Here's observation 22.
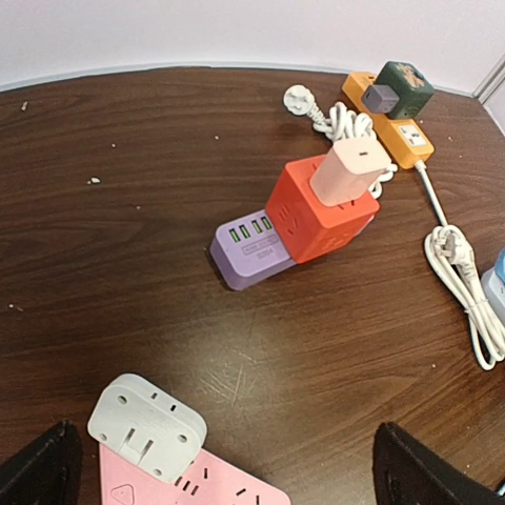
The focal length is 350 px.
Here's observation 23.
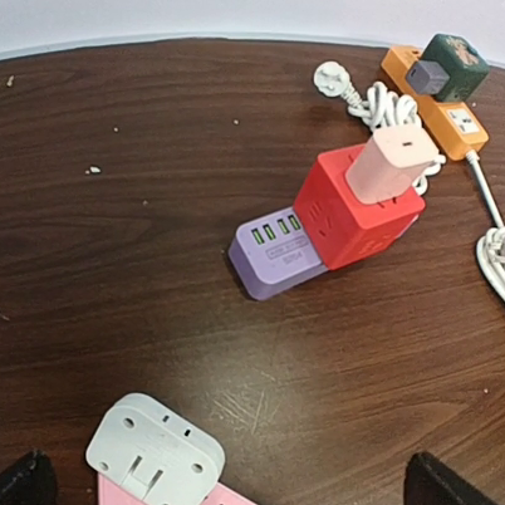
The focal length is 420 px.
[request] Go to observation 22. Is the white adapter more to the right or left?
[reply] left
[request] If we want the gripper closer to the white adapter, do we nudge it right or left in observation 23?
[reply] left
